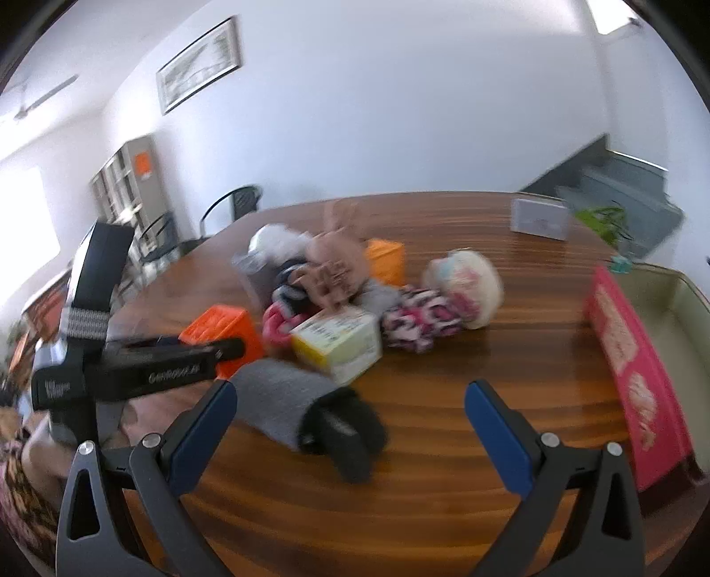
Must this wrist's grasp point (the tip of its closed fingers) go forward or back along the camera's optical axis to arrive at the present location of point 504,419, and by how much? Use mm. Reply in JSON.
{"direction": "back", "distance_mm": 54}

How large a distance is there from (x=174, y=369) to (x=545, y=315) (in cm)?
31.0

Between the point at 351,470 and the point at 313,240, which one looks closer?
the point at 351,470

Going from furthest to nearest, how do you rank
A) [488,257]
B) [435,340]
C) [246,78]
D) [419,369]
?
1. [246,78]
2. [488,257]
3. [435,340]
4. [419,369]

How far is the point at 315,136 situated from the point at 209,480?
2119 millimetres

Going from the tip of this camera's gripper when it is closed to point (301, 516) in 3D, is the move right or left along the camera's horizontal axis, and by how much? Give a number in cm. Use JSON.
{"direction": "left", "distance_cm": 2.9}

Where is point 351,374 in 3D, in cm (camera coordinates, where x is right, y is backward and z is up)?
(0.2, -20.5, -5.5)

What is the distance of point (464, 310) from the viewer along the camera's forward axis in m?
0.206

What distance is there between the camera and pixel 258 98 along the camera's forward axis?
165.6 centimetres

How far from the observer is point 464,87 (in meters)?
1.212

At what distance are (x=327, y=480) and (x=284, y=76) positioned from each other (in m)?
2.334

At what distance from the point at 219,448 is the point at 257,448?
0.033 m

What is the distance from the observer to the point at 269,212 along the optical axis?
0.795 m

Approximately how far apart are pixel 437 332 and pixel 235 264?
218 mm

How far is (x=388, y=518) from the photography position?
0.375ft

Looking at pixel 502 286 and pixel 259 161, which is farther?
pixel 259 161

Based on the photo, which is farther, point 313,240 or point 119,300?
point 119,300

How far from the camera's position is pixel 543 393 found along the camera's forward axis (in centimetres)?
15.5

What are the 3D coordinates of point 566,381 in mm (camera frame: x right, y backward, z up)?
(170, -157, -61)

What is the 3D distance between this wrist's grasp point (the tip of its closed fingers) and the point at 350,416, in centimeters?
2.8

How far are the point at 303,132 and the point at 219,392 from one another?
84.74 inches

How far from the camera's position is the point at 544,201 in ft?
1.139

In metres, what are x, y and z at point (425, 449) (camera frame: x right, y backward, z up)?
(0.048, -0.148, -0.092)

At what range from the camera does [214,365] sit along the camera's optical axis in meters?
0.155

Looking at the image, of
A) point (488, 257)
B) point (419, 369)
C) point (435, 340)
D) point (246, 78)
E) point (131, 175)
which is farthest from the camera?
point (131, 175)

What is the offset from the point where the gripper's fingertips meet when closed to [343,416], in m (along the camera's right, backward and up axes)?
(-0.004, -0.011, -0.025)

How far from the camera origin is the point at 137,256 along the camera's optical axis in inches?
105.82
